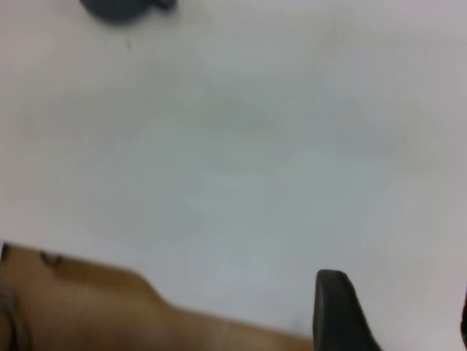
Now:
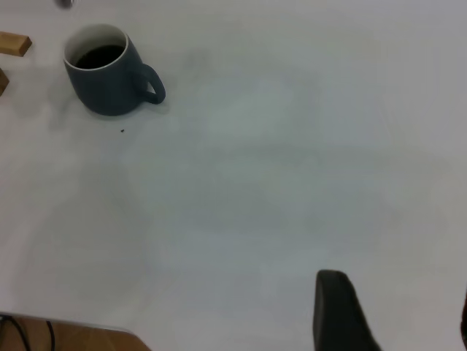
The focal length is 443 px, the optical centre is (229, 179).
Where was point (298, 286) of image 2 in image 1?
[315, 238]
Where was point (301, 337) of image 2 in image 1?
[313, 291]
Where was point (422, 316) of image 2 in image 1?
[442, 280]
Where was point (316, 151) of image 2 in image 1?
[351, 87]
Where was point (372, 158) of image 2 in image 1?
[414, 100]
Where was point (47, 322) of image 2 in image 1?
[56, 256]
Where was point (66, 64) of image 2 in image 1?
out of view
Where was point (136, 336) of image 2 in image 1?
[146, 277]
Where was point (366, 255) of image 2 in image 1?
[392, 211]
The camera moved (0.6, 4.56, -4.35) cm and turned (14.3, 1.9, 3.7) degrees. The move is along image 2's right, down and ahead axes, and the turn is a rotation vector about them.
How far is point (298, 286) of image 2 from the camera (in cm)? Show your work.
Same point in image 1: (315, 238)
Lens distortion: small
With the camera's turn undone = (315, 238) rotated by (-14.3, -1.9, -3.7) degrees = (313, 350)
Disparity in y = 350 - 286 = 64 px
Pixels from centre = 350 - 179 = 171 px
Depth = (focal length * move down - pixels from centre * move ahead) / disparity = (443 * 4.56 - 171 * (-4.35)) / 64 = (2020.08 - (-743.85)) / 64 = 2763.93 / 64 = 43.2 cm
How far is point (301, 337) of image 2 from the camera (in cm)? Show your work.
Same point in image 1: (313, 291)
Lens distortion: small
With the camera's turn undone = (313, 291) rotated by (-14.3, -1.9, -3.7) degrees = (317, 412)
Disparity in y = 412 - 337 = 75 px
Pixels from centre = 412 - 179 = 233 px
Depth = (focal length * move down - pixels from centre * move ahead) / disparity = (443 * 4.56 - 233 * (-4.35)) / 75 = (2020.08 - (-1013.55)) / 75 = 3033.63 / 75 = 40.4 cm
